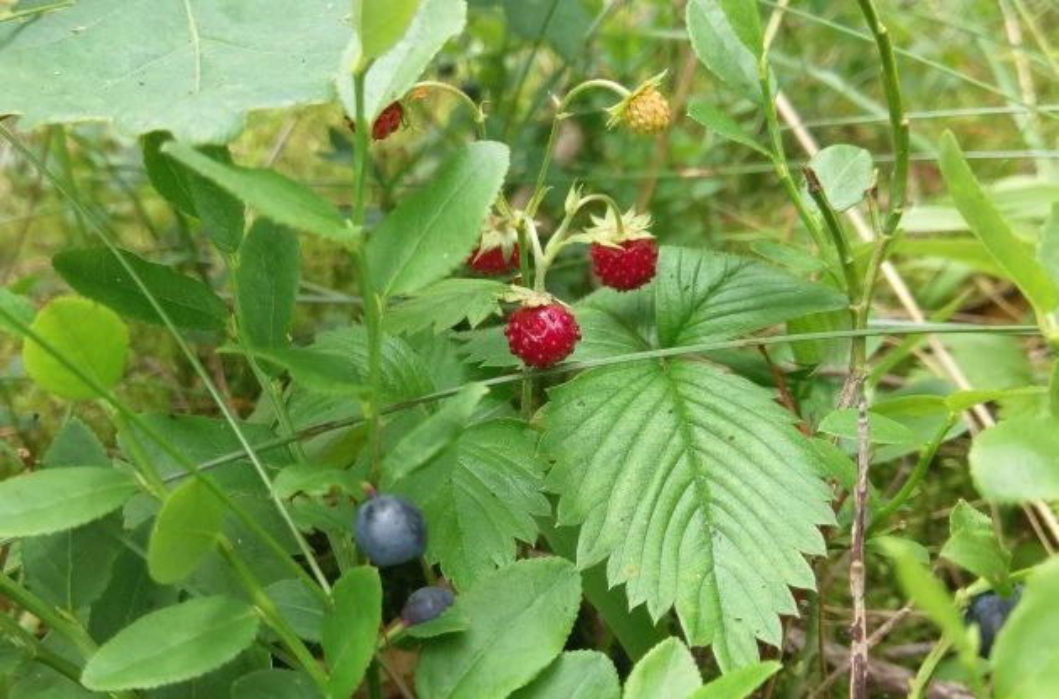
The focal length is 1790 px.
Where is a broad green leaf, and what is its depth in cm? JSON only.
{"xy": [690, 496], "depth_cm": 28.0}
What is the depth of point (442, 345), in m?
0.311
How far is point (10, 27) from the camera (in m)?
0.298
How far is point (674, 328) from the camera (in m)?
0.306
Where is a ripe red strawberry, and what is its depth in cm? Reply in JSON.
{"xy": [542, 335], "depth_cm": 27.8}
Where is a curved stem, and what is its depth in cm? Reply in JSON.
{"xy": [367, 271], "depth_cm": 22.3}
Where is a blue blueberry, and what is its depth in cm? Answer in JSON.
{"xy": [390, 530], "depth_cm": 22.5}
